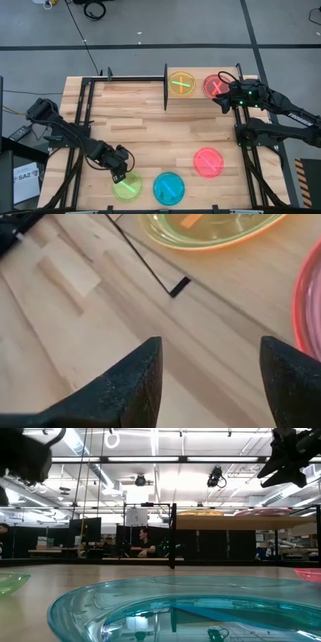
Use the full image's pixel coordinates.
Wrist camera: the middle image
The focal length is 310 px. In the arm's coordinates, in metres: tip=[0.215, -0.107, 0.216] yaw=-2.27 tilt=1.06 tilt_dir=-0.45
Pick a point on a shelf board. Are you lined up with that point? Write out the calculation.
Shelf board: pixel (250, 298)
Where the gripper would land, going straight down: (261, 409)
Error right in the image ≈ 0.003 m
Error up in the image ≈ 0.072 m
Image right, in the arm's axes = (cos(yaw), sin(yaw)) = (cos(-2.27), sin(-2.27)) = (-0.644, -0.765)
Image up, in the arm's axes = (-sin(yaw), cos(yaw)) = (0.765, -0.644)
Move = error right · image right + error up · image up = 0.003 · (-0.644, -0.765) + 0.072 · (0.765, -0.644) = (0.053, -0.049) m
Goal = tip + move = (0.215, -0.107) + (0.053, -0.049) = (0.268, -0.156) m
Distance to move = √(0.053² + (-0.049)²) = 0.072 m
Lined up (within 0.02 m)? 0.072 ≥ 0.02, so no
